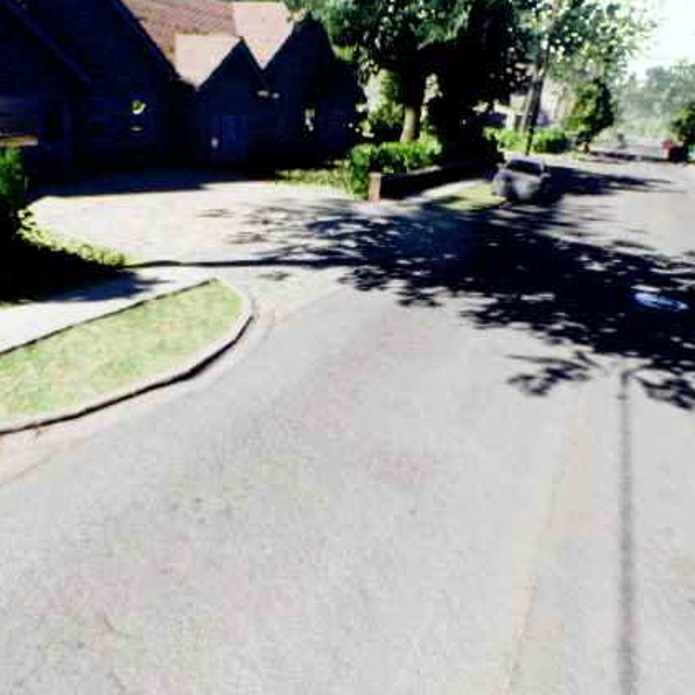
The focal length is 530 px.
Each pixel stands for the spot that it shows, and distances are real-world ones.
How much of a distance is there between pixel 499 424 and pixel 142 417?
13.4ft

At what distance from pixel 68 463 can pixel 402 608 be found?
10.8 ft

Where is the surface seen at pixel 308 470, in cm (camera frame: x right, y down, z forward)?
(-38, 119, 534)

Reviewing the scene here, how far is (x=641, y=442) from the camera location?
630 cm

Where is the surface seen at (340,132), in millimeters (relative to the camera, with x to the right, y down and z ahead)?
(-487, -14416, 33993)

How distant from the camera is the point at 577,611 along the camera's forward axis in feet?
13.7

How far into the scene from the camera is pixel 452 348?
8108mm

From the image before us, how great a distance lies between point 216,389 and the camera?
6.55 m

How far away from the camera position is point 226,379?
6.77 meters

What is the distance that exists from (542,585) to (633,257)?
12821 millimetres

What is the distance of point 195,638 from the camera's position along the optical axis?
3.73 metres

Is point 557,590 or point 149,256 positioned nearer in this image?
point 557,590

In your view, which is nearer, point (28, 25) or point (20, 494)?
point (20, 494)

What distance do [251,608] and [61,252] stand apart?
8.83m

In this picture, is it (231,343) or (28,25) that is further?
(28,25)

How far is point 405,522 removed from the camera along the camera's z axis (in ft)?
15.9

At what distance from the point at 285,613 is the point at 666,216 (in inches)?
928

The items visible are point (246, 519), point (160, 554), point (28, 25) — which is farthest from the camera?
point (28, 25)

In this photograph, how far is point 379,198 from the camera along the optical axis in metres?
18.4

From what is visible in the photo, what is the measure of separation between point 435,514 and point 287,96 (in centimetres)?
2806

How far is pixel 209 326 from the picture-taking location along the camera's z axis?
784 cm

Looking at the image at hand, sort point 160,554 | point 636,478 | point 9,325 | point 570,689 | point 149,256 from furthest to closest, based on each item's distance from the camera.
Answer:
point 149,256 → point 9,325 → point 636,478 → point 160,554 → point 570,689

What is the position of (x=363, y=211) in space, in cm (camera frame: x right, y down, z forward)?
(51, -446, 1679)
